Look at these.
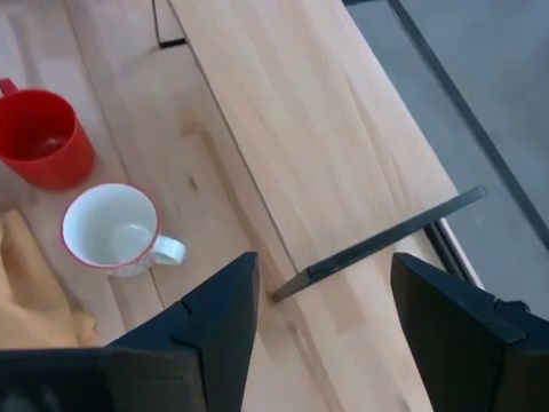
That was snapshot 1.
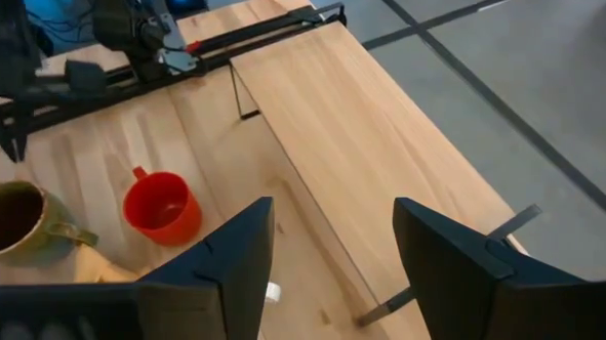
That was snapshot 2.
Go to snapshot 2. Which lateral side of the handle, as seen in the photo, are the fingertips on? right
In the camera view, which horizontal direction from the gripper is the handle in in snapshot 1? left
